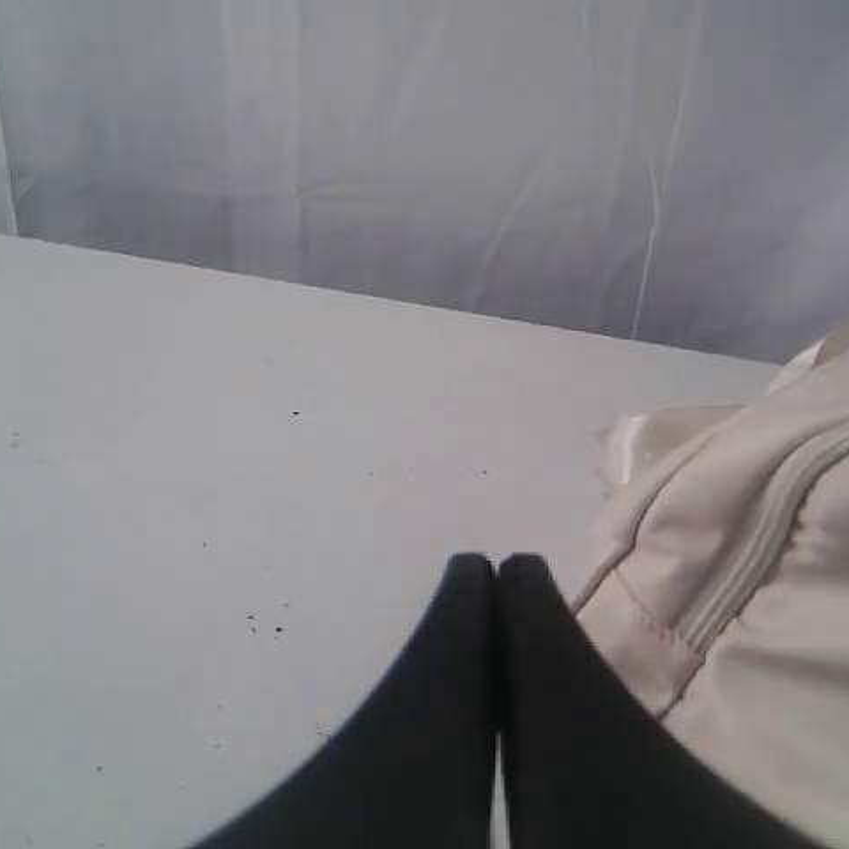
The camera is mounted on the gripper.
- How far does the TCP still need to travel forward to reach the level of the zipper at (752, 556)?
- About 6.1 in.
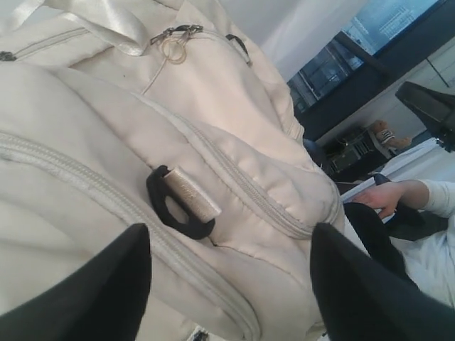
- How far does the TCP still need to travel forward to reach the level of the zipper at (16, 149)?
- About 1.6 in.
